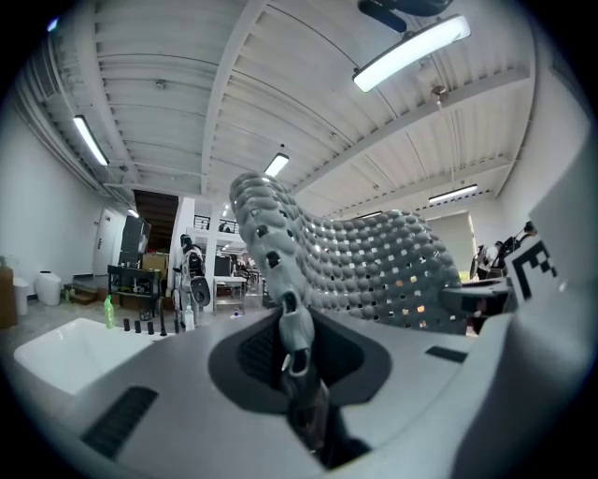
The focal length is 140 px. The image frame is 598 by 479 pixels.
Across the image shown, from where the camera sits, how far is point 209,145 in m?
1.615

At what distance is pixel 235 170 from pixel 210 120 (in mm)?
1208

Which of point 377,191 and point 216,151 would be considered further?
point 377,191

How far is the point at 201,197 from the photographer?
9.473 ft

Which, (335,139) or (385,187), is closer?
(335,139)

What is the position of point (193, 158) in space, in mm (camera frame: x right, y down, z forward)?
(-1798, -1409, 1941)

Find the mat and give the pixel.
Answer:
(355,266)

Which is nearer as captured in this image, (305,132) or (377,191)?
(305,132)

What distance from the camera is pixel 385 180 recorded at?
2572mm

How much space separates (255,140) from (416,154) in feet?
8.541

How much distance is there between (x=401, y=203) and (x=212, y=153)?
4.780m

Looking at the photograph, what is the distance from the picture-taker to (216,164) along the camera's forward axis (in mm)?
2180

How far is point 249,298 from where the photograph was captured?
3449 millimetres

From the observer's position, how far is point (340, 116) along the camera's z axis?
1360 mm

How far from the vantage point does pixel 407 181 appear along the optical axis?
2.475 m

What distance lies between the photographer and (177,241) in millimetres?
2761

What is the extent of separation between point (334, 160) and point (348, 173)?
0.560 m

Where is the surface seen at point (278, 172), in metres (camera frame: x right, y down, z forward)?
(-0.344, -1.273, 2.536)
